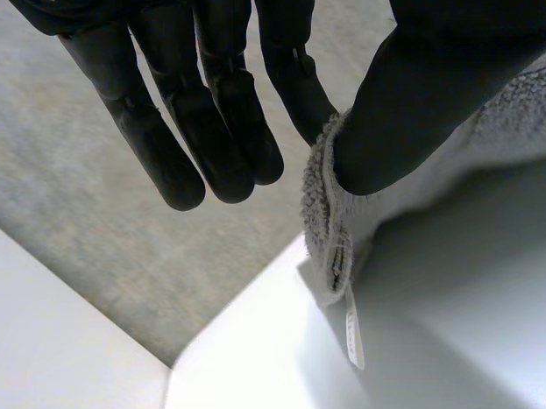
Tell me how far it is between pixel column 9, row 214 and pixel column 78, row 400. [inches] Somewhere around 11.5 inches.
Distance, pixel column 47, row 80 to pixel column 72, row 224, in inches? My estimate is 8.3 inches.
Quick one: depth of pixel column 78, row 400, in inches? I'd say 14.9 inches.
I need the actual distance from pixel column 249, row 259 to pixel column 53, row 328, not the on-screen one. [inches] Best guess: 11.4 inches.
Looking at this photo, is pixel column 70, row 379 or pixel column 9, row 214 farther from where the picture was taken? Pixel column 9, row 214 is further.
